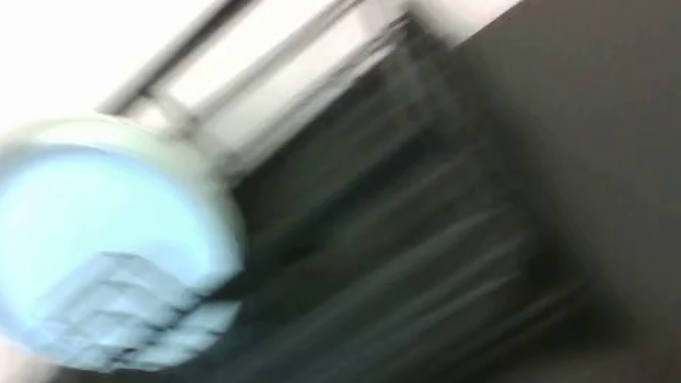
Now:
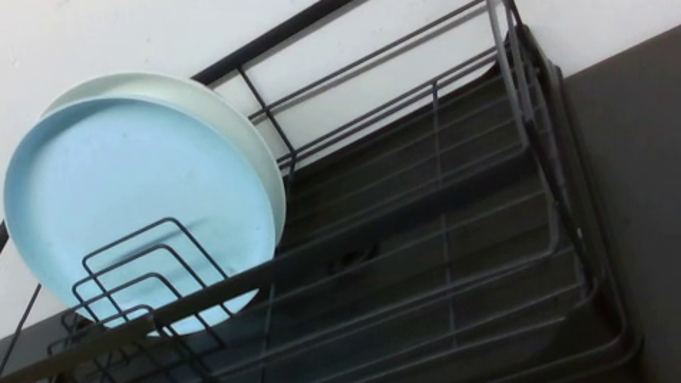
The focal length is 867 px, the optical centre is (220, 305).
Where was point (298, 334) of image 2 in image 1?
[275, 340]
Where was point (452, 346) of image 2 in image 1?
[420, 321]
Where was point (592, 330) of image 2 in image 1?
[548, 277]
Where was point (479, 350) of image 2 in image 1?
[446, 319]
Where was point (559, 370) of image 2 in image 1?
[525, 323]
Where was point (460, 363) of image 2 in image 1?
[431, 336]
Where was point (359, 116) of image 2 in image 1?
[291, 113]
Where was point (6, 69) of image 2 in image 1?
out of view
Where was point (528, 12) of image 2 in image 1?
out of view
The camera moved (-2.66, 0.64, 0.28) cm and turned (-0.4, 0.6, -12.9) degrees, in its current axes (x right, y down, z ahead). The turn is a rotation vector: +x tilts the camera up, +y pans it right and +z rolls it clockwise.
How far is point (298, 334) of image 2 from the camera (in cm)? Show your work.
Match in image 1: (275, 340)
Lens distortion: small
Without the rotation = (275, 340) rotated by (0.4, -0.6, 12.9) degrees = (257, 344)
Shift in x = 257 − 298 = -41 px
Pixels from centre = 257 − 220 = 37 px
Depth = (focal length × move right − pixels from centre × move ahead) / shift = (867 × (-2.66) − 37 × 0.28) / (-41) = (-2306.22 − 10.36) / (-41) = -2316.58 / (-41) = 56.5 cm
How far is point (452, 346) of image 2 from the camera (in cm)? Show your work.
Match in image 1: (420, 321)
Lens distortion: small
Without the rotation = (420, 321) rotated by (0.4, -0.6, 12.9) degrees = (403, 358)
Shift in x = 403 − 452 = -49 px
Pixels from centre = 403 − 220 = 183 px
Depth = (focal length × move right − pixels from centre × move ahead) / shift = (867 × (-2.66) − 183 × 0.28) / (-49) = (-2306.22 − 51.24) / (-49) = -2357.46 / (-49) = 48.1 cm
